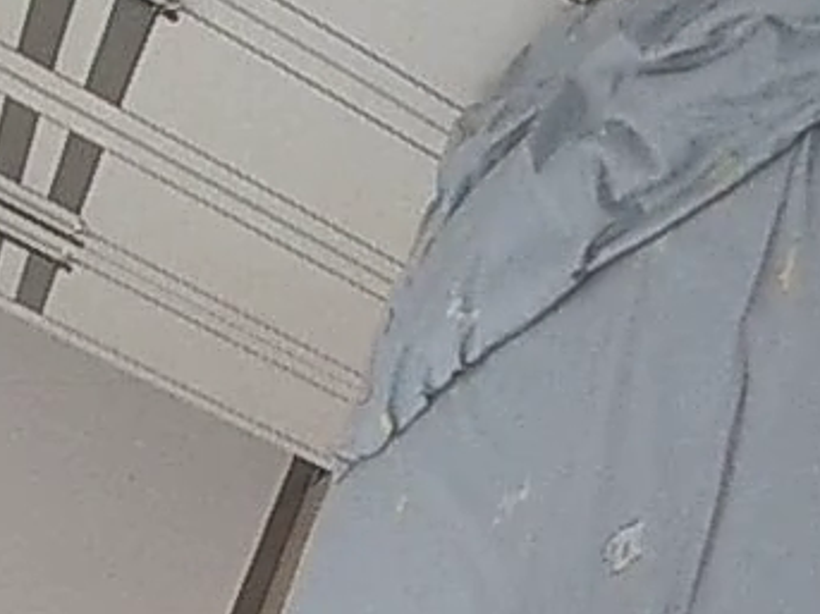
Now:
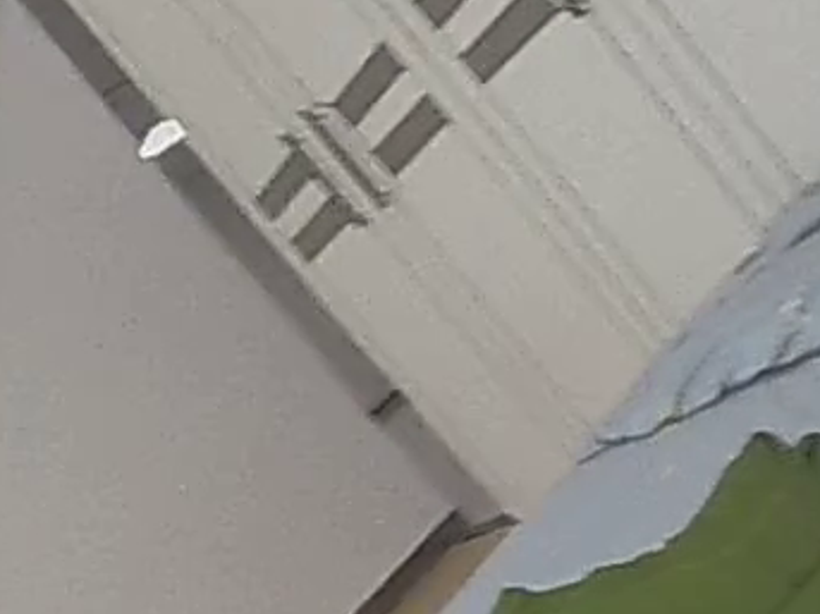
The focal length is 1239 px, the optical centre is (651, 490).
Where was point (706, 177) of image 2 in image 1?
[368, 129]
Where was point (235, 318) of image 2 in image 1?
[20, 365]
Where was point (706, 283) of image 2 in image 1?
[412, 223]
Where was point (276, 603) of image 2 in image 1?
out of view
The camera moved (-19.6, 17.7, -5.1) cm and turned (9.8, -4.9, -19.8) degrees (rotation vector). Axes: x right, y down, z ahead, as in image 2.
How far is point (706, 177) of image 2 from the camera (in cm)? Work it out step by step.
Same point in image 1: (368, 129)
Lens distortion: too large to triangulate
Depth ≈ 188.8 cm
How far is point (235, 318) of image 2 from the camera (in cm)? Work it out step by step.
Same point in image 1: (20, 365)
Lens distortion: too large to triangulate
Depth ≈ 382.3 cm
